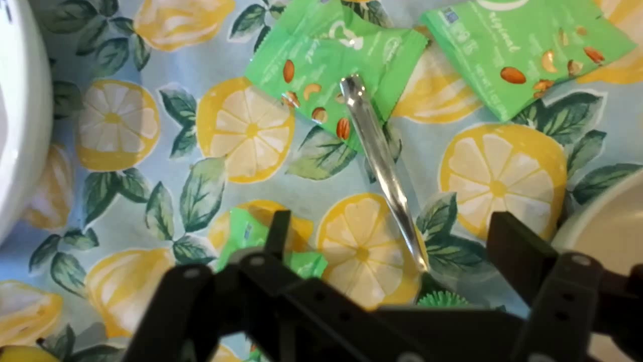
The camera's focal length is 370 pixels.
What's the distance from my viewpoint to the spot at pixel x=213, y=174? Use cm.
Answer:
27.0 centimeters
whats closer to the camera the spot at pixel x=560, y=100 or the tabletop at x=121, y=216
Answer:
The spot at pixel x=560, y=100
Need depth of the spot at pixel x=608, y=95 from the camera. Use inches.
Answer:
8.9 inches
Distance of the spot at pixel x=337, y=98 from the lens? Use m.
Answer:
0.249 meters
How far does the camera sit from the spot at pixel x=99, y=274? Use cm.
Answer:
26.0 centimeters
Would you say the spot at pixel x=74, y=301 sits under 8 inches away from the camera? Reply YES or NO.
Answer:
NO
